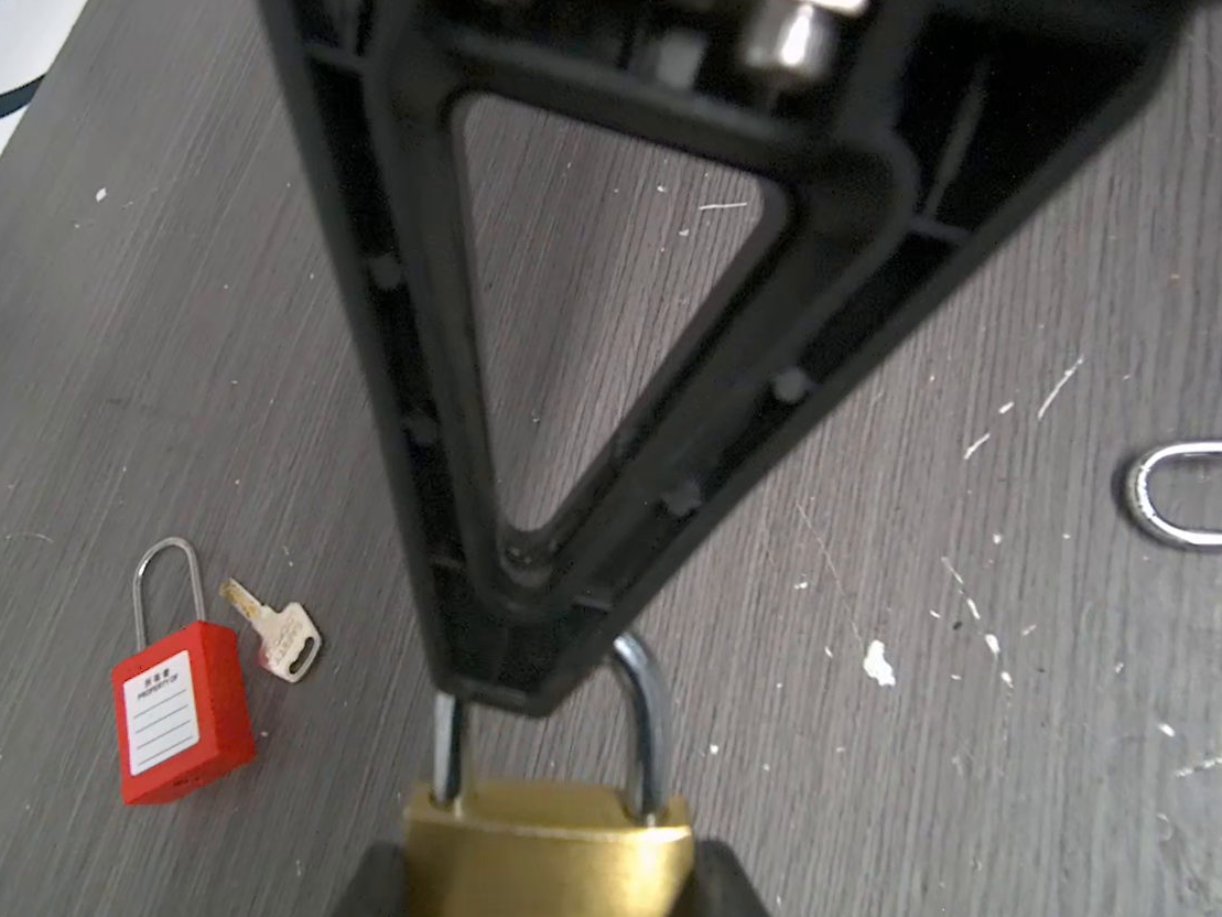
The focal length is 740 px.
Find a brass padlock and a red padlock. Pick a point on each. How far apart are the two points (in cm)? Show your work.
Brass padlock: at (548, 871), depth ≈ 8.8 cm
Red padlock: at (187, 742), depth ≈ 24.1 cm
Difference across the image ≈ 12.3 cm
Depth difference = 24.1 - 8.8 = 15.3 cm
Distance = sqrt(difference across the image^2 + depth difference^2) = sqrt(12.3^2 + 15.3^2) = 19.6 cm
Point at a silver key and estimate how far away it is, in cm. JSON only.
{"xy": [290, 642], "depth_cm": 26.3}
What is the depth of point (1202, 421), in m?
0.20
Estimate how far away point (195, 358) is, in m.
0.33
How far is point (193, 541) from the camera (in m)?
0.30
